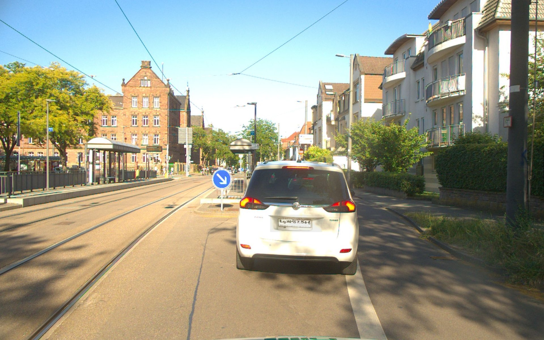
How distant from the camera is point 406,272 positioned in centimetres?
709

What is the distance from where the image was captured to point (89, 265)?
7201 millimetres

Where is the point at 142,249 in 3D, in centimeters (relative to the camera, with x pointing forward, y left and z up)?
(855, 251, -147)

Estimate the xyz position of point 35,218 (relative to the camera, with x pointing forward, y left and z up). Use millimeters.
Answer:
(13816, 7281, -1475)

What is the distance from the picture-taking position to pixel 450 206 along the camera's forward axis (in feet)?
56.9

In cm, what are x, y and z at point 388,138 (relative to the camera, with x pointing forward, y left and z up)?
(2885, -705, 175)

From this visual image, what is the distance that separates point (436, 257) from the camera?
28.3 feet

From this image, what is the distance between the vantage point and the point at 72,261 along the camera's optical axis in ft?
24.6

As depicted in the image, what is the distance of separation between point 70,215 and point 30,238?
15.8ft

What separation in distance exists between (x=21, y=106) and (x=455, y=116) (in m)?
47.2

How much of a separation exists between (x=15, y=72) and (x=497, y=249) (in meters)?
62.9

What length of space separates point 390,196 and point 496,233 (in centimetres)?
1497

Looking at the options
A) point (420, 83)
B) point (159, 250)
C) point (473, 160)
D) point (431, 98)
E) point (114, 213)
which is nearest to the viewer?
point (159, 250)

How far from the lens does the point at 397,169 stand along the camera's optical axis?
2921 cm

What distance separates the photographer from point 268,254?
6219 mm

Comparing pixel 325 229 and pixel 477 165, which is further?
pixel 477 165

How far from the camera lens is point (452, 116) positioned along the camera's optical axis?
91.7ft

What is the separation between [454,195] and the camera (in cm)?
1814

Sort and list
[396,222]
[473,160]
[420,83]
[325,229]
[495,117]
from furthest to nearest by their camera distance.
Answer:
[420,83] → [495,117] → [473,160] → [396,222] → [325,229]

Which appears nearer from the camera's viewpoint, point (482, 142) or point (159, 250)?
point (159, 250)

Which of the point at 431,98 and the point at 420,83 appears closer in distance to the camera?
the point at 431,98

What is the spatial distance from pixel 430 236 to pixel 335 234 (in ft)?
18.3

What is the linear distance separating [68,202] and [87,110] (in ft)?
129
